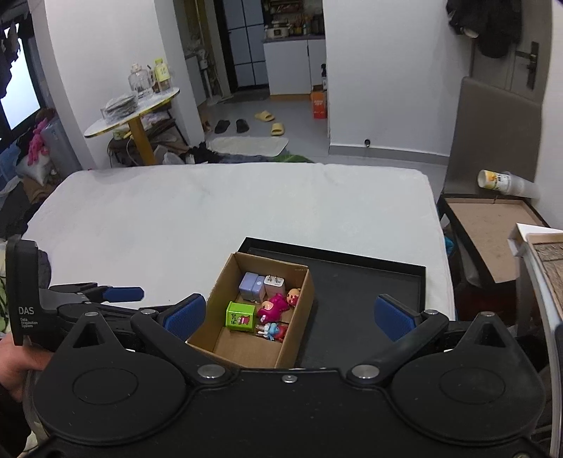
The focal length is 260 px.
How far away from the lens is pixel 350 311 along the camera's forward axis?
1.626 feet

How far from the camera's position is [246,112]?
260.1 centimetres

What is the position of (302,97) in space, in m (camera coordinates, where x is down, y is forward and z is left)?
(-1.519, 2.678, -0.137)

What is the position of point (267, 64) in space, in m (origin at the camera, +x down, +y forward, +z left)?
(-1.864, 2.484, 0.251)

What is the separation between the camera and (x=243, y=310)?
46.3cm

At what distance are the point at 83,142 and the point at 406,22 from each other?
227.6cm

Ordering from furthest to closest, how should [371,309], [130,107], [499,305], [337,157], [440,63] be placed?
[337,157], [440,63], [130,107], [499,305], [371,309]

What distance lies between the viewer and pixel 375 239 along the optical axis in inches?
24.51

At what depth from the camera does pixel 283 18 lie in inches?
91.55

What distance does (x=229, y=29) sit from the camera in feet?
8.550

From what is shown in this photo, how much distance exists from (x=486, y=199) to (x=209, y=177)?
38.76 inches

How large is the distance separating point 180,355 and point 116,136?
2107mm

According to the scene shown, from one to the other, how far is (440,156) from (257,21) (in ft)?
8.876

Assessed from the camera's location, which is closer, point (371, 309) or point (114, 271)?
point (371, 309)

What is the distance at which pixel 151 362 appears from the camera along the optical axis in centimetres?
5.4

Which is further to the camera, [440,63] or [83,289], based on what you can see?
[440,63]

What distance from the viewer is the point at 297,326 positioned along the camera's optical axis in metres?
0.418

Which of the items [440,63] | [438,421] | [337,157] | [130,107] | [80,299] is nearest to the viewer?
[438,421]

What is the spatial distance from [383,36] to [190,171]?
1.321 metres

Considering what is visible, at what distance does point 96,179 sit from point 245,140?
1285 millimetres

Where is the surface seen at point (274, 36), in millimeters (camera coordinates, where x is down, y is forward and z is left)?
(-2106, 2239, 171)

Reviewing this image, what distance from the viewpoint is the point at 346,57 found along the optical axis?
4.322 feet

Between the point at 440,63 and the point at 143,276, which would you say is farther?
the point at 440,63
